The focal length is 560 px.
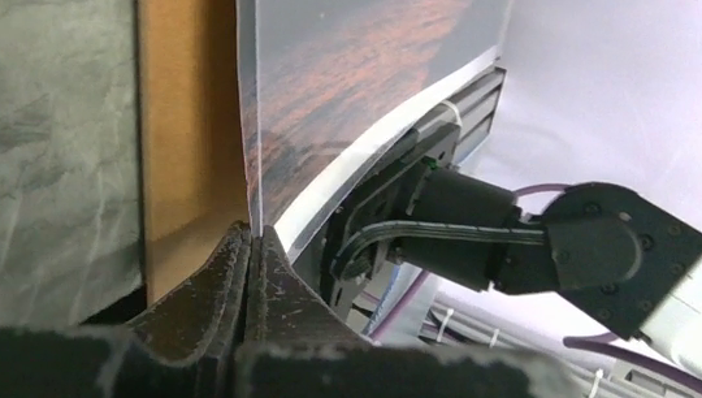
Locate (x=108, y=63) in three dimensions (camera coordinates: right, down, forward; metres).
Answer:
(-0.051, -0.029, 0.111)

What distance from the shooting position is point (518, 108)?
1.967 ft

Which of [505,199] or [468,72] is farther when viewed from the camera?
[468,72]

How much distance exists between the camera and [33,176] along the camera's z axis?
0.104 meters

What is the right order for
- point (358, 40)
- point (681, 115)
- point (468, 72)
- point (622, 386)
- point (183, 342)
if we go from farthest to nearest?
point (622, 386) → point (681, 115) → point (468, 72) → point (358, 40) → point (183, 342)

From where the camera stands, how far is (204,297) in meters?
0.092

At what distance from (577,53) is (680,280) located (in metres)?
0.332

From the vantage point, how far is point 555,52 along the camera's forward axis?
1.853ft

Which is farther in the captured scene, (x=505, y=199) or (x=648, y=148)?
(x=648, y=148)

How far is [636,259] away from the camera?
0.282m

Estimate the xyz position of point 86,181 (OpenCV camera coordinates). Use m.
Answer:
(-0.058, -0.004, 0.118)

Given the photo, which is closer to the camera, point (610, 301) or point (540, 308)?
point (610, 301)

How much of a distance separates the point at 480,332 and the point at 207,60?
59.6 cm

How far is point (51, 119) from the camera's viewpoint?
0.338 ft

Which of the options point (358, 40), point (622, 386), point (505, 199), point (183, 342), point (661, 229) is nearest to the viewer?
point (183, 342)

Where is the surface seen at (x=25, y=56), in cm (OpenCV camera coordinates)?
(-5.9, -2.6, 9.3)

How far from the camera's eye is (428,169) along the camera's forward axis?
0.337 m

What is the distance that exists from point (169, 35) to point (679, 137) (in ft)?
1.807

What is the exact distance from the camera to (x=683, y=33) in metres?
0.522

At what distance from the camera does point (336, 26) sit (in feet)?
0.659

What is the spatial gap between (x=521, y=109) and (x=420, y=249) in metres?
0.326

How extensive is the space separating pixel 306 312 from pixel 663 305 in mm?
253

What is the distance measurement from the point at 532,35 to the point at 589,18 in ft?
0.166
